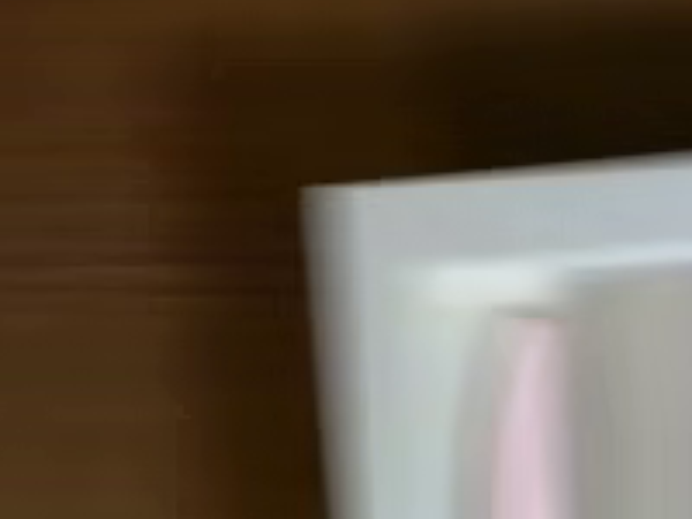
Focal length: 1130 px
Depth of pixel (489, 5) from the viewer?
Roughly 0.308m.
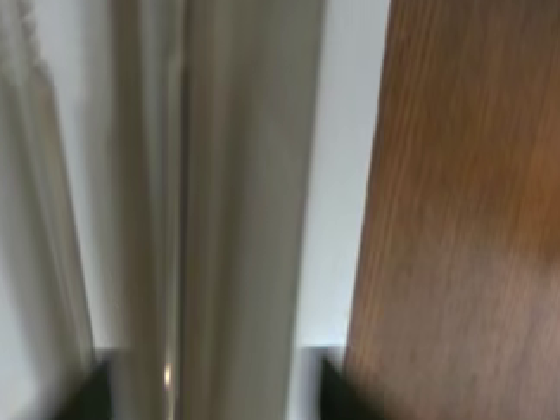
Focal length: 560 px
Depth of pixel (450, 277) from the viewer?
Roughly 0.229m.
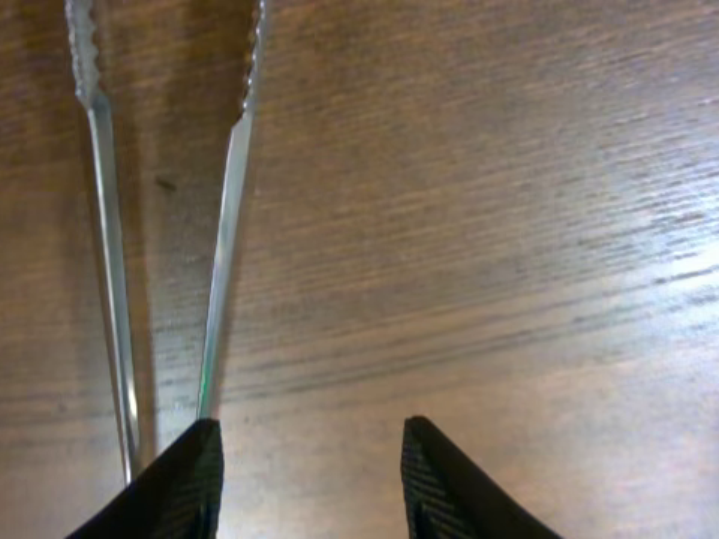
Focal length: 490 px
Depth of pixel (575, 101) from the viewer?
Roughly 0.125m.
